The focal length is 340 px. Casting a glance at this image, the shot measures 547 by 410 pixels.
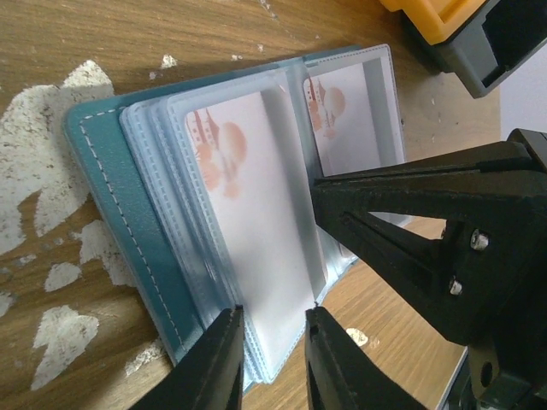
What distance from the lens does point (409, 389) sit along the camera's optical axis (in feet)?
0.826

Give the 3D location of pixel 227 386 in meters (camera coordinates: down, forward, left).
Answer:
(0.042, 0.079, 0.010)

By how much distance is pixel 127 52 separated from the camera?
0.295 ft

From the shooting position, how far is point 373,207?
123 mm

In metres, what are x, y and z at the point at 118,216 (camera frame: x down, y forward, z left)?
(0.002, 0.083, 0.038)

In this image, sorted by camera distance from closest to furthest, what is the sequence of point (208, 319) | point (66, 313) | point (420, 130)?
point (66, 313) → point (208, 319) → point (420, 130)

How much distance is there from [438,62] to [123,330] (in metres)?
0.296

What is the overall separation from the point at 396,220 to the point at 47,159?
0.159 metres

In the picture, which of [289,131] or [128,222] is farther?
[289,131]

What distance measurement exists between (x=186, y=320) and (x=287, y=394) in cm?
7.2

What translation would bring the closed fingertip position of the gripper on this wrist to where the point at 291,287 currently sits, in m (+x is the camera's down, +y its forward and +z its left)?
(-0.005, 0.029, -0.007)

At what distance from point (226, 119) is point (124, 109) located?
0.028 m

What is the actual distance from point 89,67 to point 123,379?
8.3cm

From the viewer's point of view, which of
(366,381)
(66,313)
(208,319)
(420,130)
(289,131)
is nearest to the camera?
(366,381)

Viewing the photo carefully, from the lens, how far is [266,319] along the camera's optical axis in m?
0.110

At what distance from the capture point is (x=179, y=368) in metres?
0.062

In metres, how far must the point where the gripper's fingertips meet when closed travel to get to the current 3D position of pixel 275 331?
0.021

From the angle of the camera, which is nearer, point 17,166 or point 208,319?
point 17,166

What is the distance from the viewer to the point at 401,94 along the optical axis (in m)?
0.229

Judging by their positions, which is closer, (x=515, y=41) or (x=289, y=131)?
(x=289, y=131)

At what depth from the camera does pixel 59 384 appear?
0.259 ft

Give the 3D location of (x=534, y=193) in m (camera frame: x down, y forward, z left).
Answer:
(-0.004, 0.092, -0.073)

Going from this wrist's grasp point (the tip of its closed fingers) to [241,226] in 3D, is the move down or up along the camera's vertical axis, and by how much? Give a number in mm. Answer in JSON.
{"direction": "up", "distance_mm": 29}

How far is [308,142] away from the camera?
0.137 m

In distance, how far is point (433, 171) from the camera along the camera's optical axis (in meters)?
0.123

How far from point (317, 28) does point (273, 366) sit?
0.145 meters

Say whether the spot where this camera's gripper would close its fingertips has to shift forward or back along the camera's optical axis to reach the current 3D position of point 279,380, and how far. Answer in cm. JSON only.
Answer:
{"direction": "forward", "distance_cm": 4.3}
